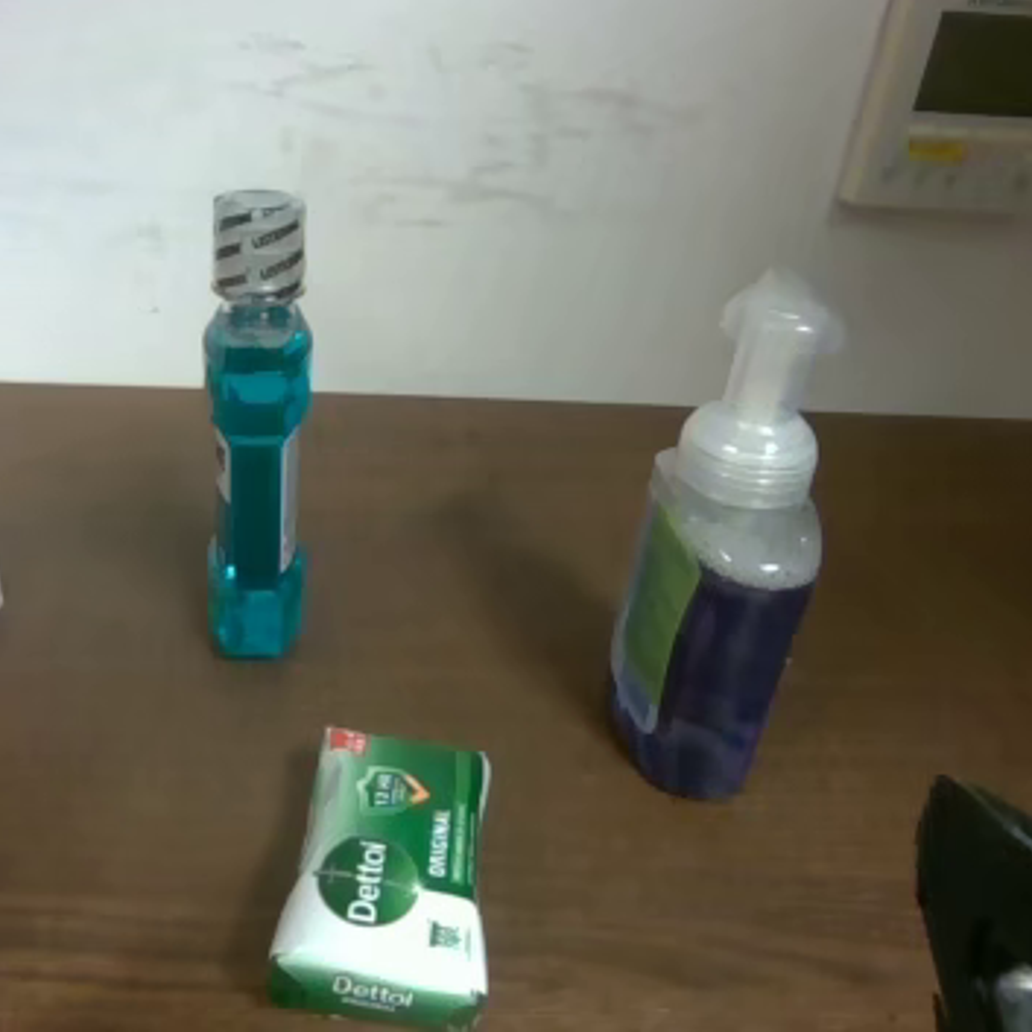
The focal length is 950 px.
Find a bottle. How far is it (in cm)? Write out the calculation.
Location: (717, 603)
Edges: (649, 513), (820, 554)
Span in pixels = √((820 - 649)² + (554 - 513)²) = 176 px
Actual span ≈ 5.4 cm
Depth = focal length × actual span / span in pixels = 950 × 5.4 / 176 = 29.1 cm
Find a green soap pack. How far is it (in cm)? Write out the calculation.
Location: (378, 945)
Edges: (299, 865), (475, 892)
Span in pixels = √((475 - 299)² + (892 - 865)²) = 178 px
Actual span ≈ 4.9 cm
Depth = focal length × actual span / span in pixels = 950 × 4.9 / 178 = 26.2 cm
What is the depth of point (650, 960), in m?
0.28
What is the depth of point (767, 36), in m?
0.53
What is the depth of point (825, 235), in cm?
59.4
